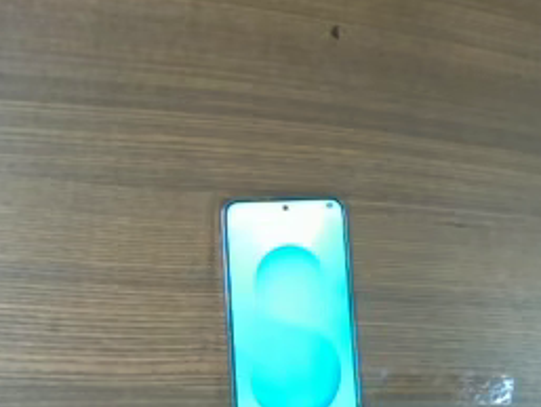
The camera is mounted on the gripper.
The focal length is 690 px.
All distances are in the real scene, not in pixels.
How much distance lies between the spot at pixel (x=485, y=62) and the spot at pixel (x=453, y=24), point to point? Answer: Around 3.2 cm.
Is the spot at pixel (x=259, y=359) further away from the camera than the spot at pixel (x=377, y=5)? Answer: no
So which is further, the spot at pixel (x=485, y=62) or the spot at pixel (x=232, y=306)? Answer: I'd go with the spot at pixel (x=485, y=62).
